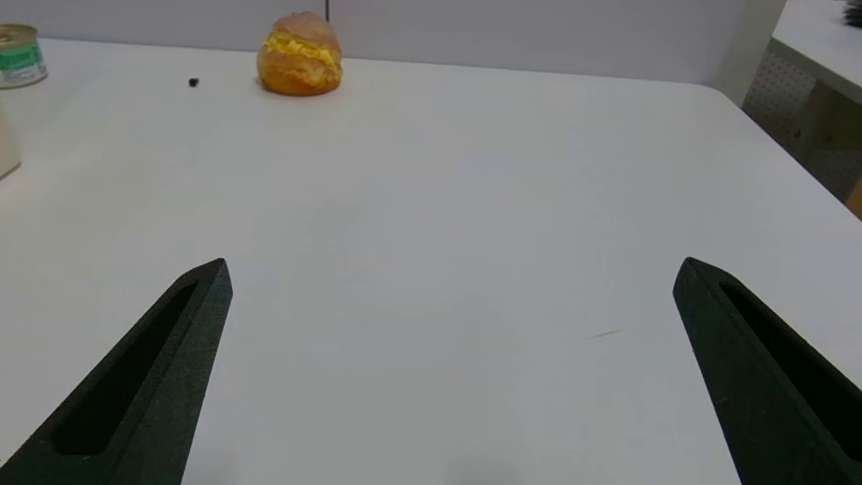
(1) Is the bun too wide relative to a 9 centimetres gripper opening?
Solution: No.
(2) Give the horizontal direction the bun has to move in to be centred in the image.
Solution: Right.
